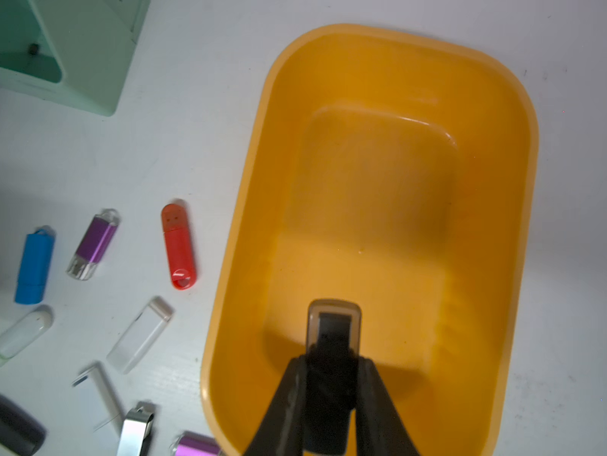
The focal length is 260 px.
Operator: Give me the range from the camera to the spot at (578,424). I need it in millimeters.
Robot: The spot at (578,424) has a depth from the camera of 184 mm.
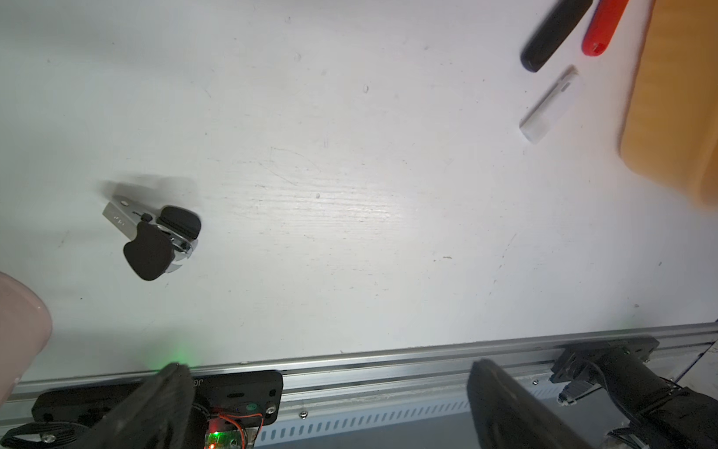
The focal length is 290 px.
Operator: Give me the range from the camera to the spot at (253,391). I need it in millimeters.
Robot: The spot at (253,391) has a depth from the camera of 280 mm.
